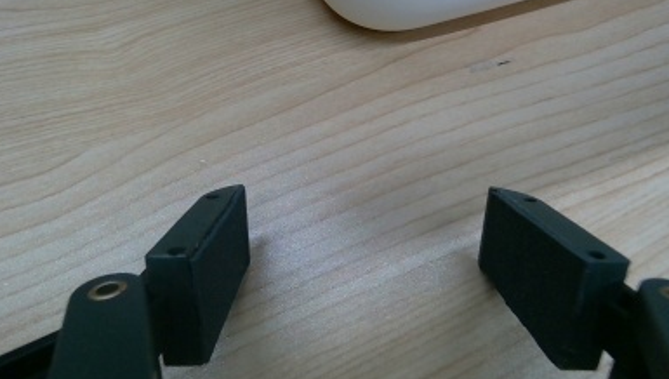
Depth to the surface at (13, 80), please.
139 mm, roughly.

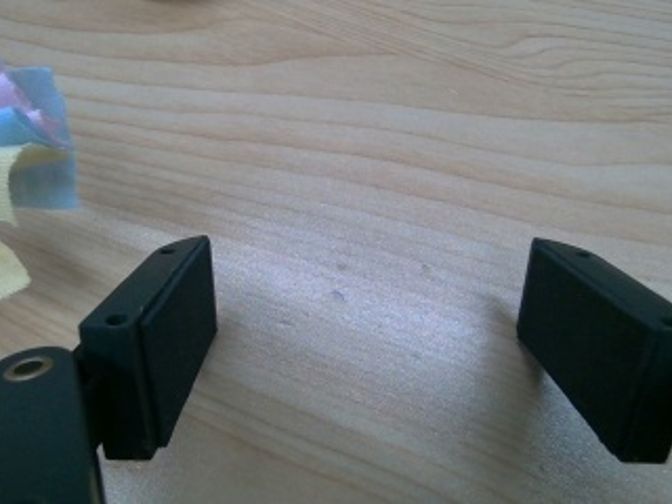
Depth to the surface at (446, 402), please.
96 mm, roughly.

